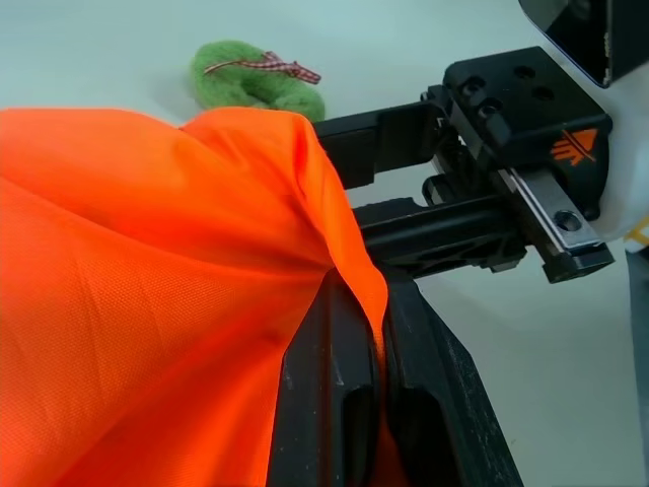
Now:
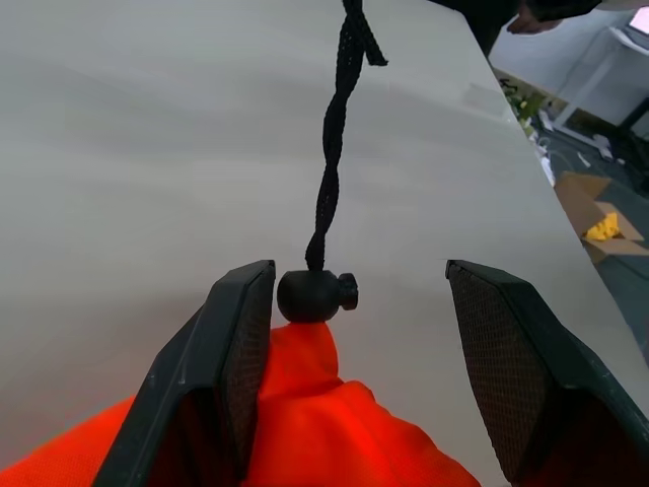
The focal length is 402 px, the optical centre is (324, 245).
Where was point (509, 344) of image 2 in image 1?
on the gripper
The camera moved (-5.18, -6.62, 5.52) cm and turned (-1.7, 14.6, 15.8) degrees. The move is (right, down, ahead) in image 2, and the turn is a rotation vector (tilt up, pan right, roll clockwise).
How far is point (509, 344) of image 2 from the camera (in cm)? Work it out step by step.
Match in image 1: it moves with the camera, so can't triangulate
Depth ≈ 7.1 cm
